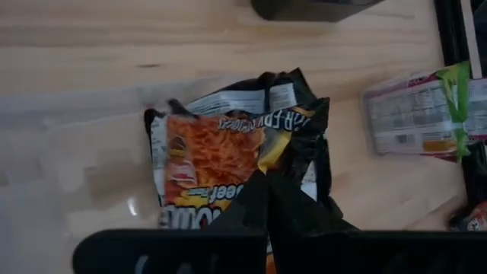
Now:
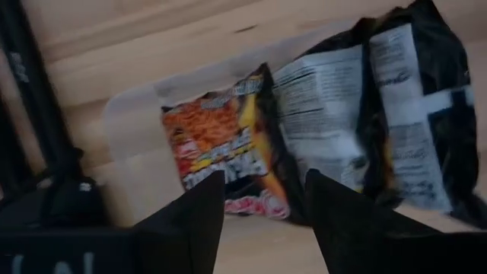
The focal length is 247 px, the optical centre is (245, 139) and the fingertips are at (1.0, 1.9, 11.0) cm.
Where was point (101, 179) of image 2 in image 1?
out of view
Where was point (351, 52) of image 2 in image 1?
[257, 94]
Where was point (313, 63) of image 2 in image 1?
[228, 98]
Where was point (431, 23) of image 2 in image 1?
[302, 86]
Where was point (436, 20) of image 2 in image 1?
[304, 85]
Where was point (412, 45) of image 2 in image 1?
[294, 97]
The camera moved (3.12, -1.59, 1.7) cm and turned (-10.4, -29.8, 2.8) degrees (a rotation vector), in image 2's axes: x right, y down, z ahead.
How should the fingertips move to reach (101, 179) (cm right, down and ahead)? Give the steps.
Same point in image 1: out of view, so can't triangulate
Depth by eye ≈ 26.3 cm
Right of the camera = (x - centre x) · depth / focal length = (101 - 245) · 26.3 / 247 = -15.3 cm
Down from the camera = (y - centre y) · depth / focal length = (179 - 139) · 26.3 / 247 = 4.3 cm
Offset = (right, down, depth) - fingertips = (-15.3, 4.3, 26.3) - (1.0, 1.9, 11.0) = (-16.3, 2.4, 15.3) cm
If I closed now, would that point be between the fingertips? no
